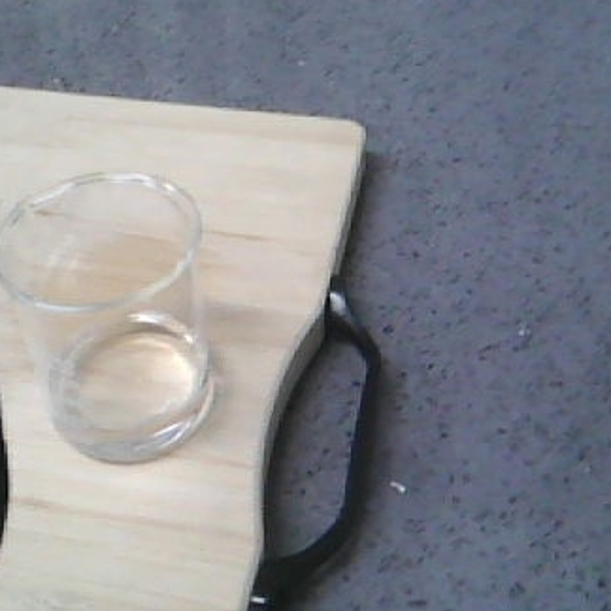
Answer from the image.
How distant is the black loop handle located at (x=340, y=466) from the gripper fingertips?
15.1 centimeters.

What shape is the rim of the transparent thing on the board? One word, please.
Round

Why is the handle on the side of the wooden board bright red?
The handle on the side of the board is actually black, not red.

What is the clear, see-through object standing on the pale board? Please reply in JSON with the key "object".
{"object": "drinking glass"}

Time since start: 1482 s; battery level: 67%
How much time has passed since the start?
It has been 1482 seconds since the start.

